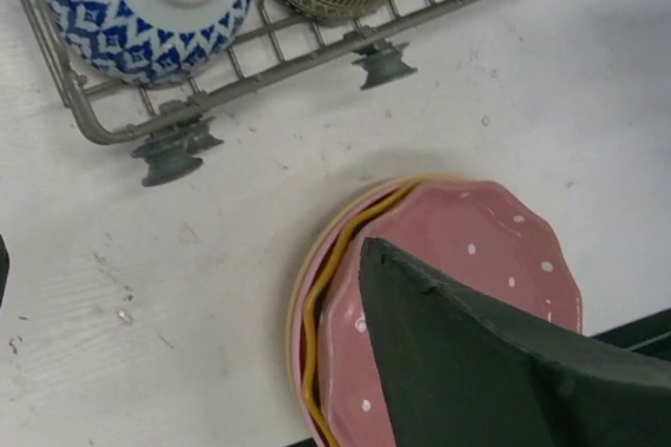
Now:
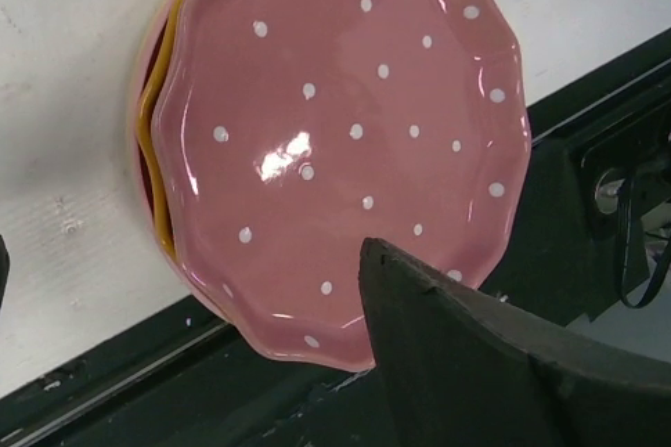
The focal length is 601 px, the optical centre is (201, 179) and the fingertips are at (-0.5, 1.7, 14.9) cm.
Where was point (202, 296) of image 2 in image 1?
[321, 442]
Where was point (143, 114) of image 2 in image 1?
[313, 300]
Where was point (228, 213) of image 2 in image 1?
[356, 385]
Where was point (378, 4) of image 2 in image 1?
[480, 250]
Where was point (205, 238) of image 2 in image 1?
[338, 398]
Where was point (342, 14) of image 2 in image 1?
[455, 254]
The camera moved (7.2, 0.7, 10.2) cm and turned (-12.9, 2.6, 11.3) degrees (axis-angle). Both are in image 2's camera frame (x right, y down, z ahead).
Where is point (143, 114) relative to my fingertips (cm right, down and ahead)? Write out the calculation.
Match in image 1: (313, 300)
Lens distortion: small
With the camera's turn undone = (313, 300) rotated by (12.9, -2.6, -11.3) degrees = (291, 143)
Disparity in x = 291 − 143 = 148 px
Pixels from centre = 291 − 201 = 90 px
Depth = (focal length × move right − pixels from centre × move ahead) ÷ disparity = (601 × 7.2 − 90 × 10.2) ÷ 148 = (4327.2 − 918) ÷ 148 = 3409.2 ÷ 148 = 23.0 cm
Right of the camera = (x − centre x) × depth ÷ focal length = (143 − 201) × 23.0 ÷ 601 = -2.2 cm
Down from the camera = (y − centre y) × depth ÷ focal length = (114 − 179) × 23.0 ÷ 601 = -2.5 cm
Offset = (right, down, depth) − fingertips = (-2.2, -2.5, 23.0) − (-0.5, 1.7, 14.9) = (-1.7, -4.2, 8.1) cm
Between the fingers? no
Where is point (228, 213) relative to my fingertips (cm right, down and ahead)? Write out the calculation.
Match in image 1: (356, 385)
Lens distortion: small
With the camera's turn undone = (356, 385) rotated by (12.9, -2.6, -11.3) degrees = (344, 212)
Disparity in x = 344 − 228 = 116 px
Pixels from centre = 344 − 201 = 143 px
Depth = (focal length × move right − pixels from centre × move ahead) ÷ disparity = (601 × 7.2 − 143 × 10.2) ÷ 116 = (4327.2 − 1458.6) ÷ 116 = 2868.6 ÷ 116 = 24.7 cm
Right of the camera = (x − centre x) × depth ÷ focal length = (228 − 201) × 24.7 ÷ 601 = 1.1 cm
Down from the camera = (y − centre y) × depth ÷ focal length = (213 − 179) × 24.7 ÷ 601 = 1.4 cm
Offset = (right, down, depth) − fingertips = (1.1, 1.4, 24.7) − (-0.5, 1.7, 14.9) = (1.6, -0.3, 9.8) cm
Between the fingers? no
